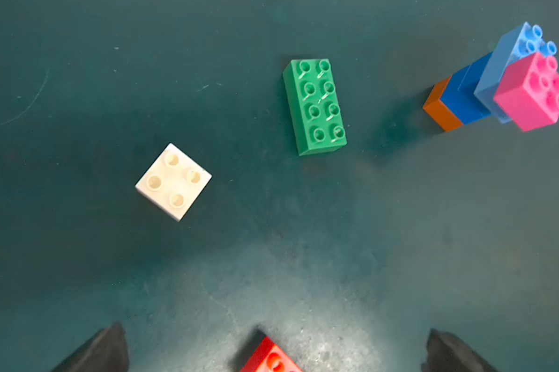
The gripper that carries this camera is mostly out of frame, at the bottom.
- Looking down the gripper's axis, how far ahead of the tips is the orange brick at (435,108)?
A: 7.9 inches B: 4.7 inches
- A
- Where does the green brick at (310,84) sit laterally compared with the fingertips?
A: left by 0.9 inches B: right by 0.9 inches
- B
- Is the orange brick at (435,108) on the left or right of the gripper as seen in the photo?
A: right B: left
- A
